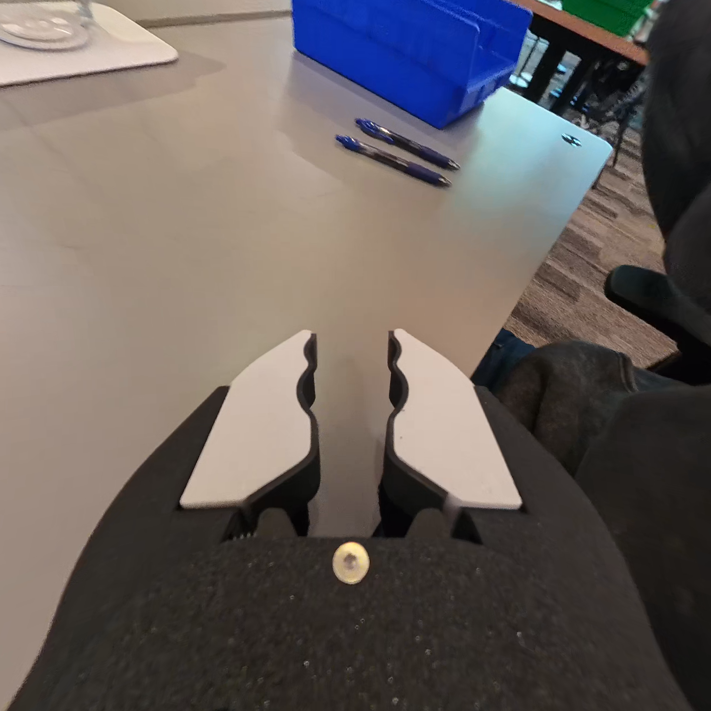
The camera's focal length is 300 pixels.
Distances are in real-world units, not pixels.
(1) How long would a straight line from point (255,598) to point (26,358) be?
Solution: Around 20.7 cm, point to point.
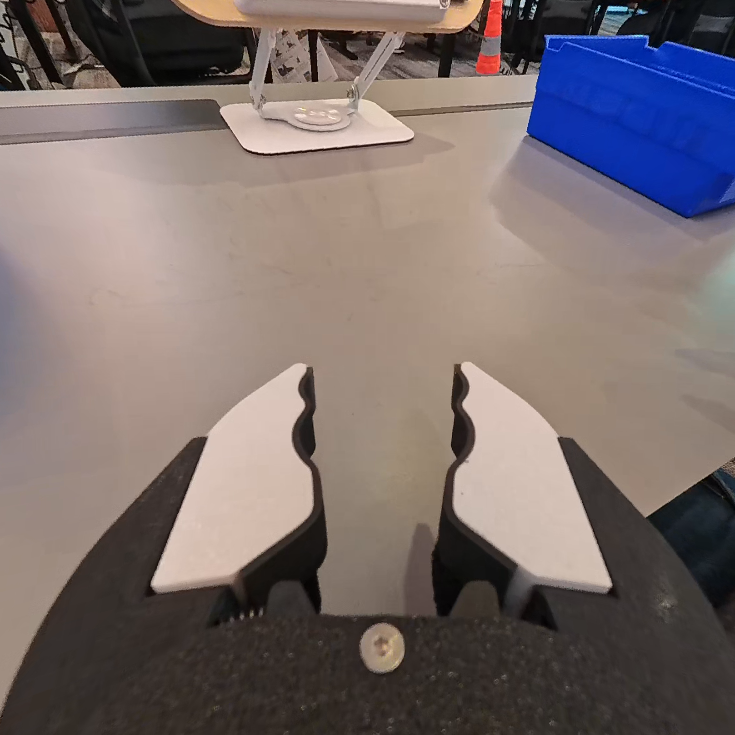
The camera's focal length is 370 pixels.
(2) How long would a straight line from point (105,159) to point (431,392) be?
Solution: Around 42.9 cm, point to point.
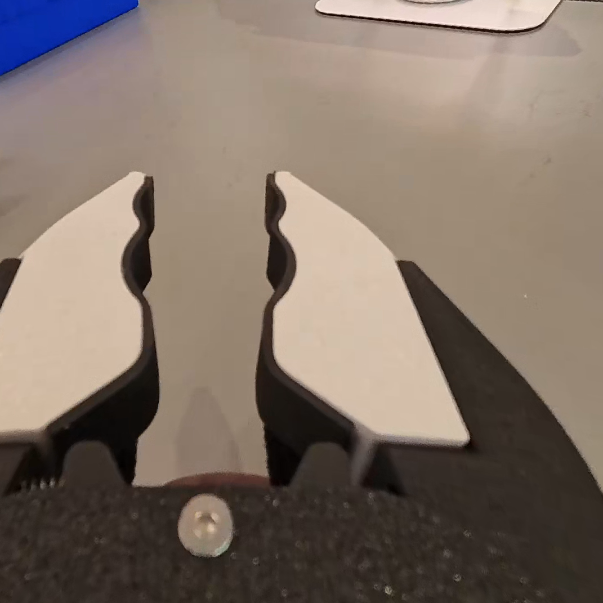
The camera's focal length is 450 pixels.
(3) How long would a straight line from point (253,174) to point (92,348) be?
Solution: Around 24.4 cm, point to point.
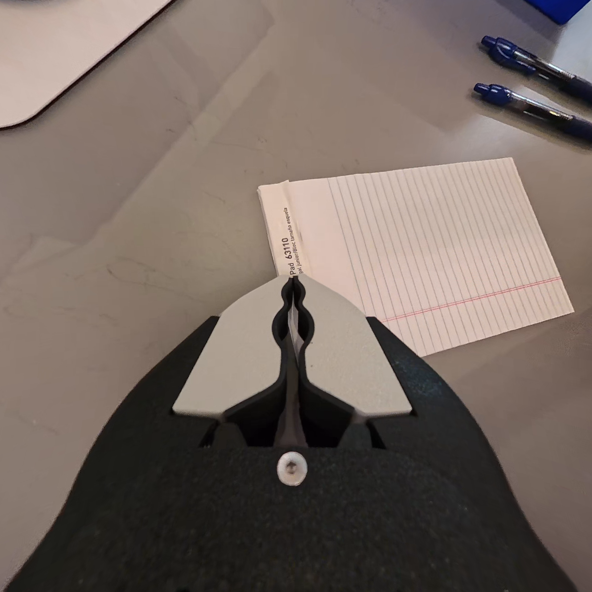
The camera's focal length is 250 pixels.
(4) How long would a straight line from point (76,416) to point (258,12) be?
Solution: Around 29.2 cm, point to point.
